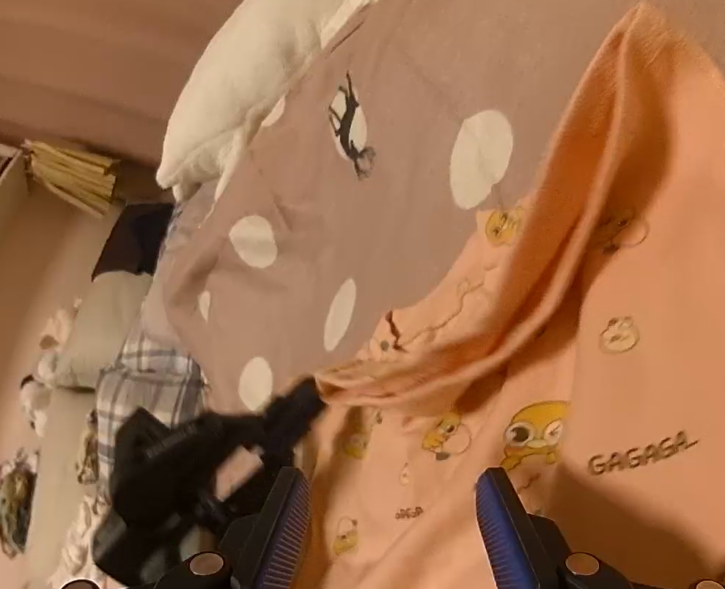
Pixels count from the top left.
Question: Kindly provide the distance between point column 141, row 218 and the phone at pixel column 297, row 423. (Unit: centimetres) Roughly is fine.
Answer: Not visible

Question: Tell me which of point column 608, row 200 and point column 128, row 411 is more distant from the lens.
Answer: Point column 128, row 411

Question: Find a white pillow. Give the pixel, then the depth in centimetres.
Answer: column 276, row 58, 53 cm

Question: Where in the image do you see the small peach garment, and how far from the camera (in centimetres)?
Answer: column 673, row 390, 10 cm

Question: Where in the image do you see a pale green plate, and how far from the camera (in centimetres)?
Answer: No pale green plate in this image

